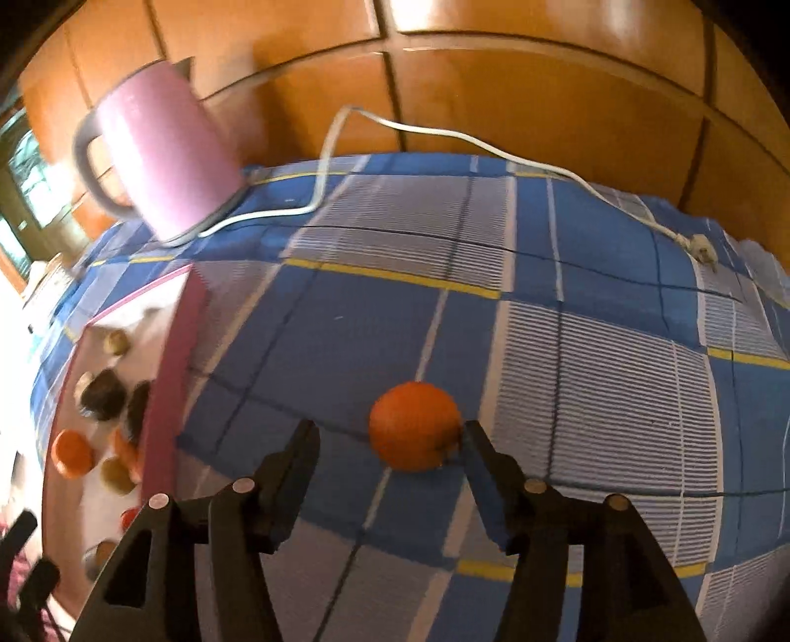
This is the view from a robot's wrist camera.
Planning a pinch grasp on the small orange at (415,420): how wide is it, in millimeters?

36mm

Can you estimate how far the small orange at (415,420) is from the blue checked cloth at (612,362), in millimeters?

129mm

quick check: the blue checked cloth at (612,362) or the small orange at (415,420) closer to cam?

the small orange

